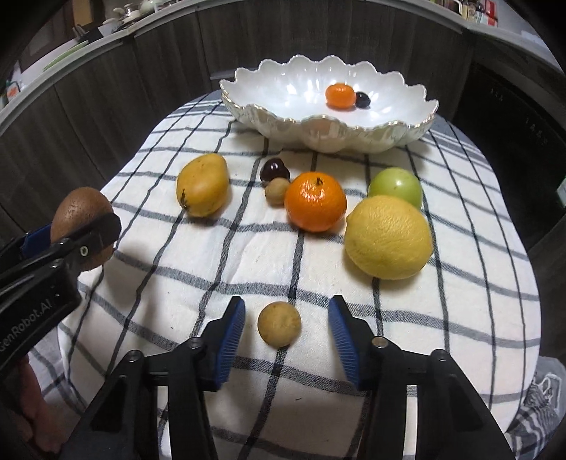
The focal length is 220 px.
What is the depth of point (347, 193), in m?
0.194
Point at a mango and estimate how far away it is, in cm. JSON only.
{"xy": [202, 184], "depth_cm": 15.9}
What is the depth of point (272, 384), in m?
0.113
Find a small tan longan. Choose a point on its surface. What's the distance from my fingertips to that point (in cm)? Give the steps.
Where the fingertips would meet: pixel (288, 304), depth ≈ 12.9 cm
Small tan longan: pixel (279, 324), depth ≈ 11.3 cm
Ahead = object depth − fingertip depth = 11.3 − 12.9 = -1.6 cm
Right of the fingertips ≈ -0.5 cm
Down from the fingertips ≈ 0.7 cm
Distance = √(ahead² + right² + down²) = √((-1.6)² + (-0.5)² + 0.7²) = 1.8 cm
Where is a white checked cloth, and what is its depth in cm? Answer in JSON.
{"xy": [212, 268], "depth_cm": 15.6}
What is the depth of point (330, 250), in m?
0.163
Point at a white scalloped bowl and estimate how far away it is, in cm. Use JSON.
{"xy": [399, 130], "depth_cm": 15.3}
